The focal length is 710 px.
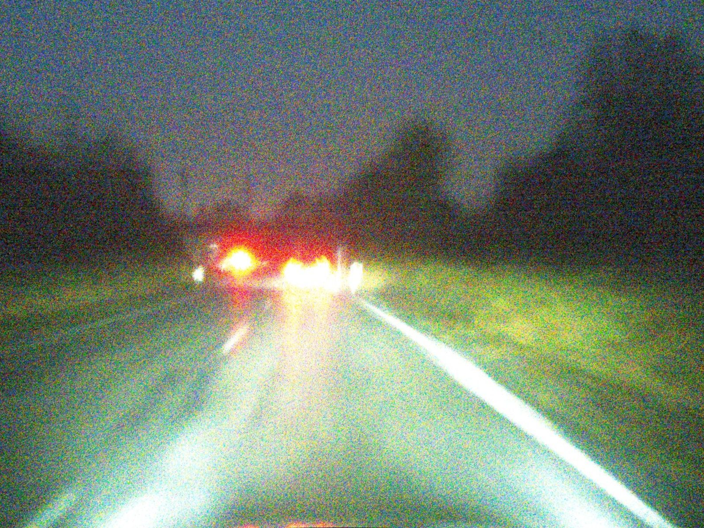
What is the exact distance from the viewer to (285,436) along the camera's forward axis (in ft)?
20.5

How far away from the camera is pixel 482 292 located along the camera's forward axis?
2744 cm

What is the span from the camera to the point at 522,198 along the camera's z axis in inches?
1175

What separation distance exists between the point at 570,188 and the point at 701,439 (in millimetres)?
19271

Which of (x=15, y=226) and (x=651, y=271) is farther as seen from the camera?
(x=15, y=226)

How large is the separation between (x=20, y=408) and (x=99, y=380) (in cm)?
170

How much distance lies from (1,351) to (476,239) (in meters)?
25.2

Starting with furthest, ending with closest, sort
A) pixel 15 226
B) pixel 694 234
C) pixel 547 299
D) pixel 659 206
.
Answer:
pixel 15 226 > pixel 547 299 > pixel 659 206 > pixel 694 234

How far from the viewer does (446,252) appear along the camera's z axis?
40.2 meters

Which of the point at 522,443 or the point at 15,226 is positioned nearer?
the point at 522,443

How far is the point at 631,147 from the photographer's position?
18.6m

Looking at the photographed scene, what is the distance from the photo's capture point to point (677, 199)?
53.7 feet

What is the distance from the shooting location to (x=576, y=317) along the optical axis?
1733 cm

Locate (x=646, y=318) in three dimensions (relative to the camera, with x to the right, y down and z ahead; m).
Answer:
(5.99, 1.07, 14.59)

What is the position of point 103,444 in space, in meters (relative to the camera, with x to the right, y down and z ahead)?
(-2.06, 1.43, 5.87)

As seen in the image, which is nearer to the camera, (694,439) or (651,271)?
(694,439)

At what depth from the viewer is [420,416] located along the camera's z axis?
718cm

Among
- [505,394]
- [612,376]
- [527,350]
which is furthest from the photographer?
[527,350]

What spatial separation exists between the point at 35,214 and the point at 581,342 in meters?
21.8

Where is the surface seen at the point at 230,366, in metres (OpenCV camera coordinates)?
(-1.77, 1.42, 10.33)

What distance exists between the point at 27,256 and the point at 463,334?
18.8 m

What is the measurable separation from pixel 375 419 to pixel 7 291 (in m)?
18.4

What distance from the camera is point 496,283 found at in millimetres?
28201
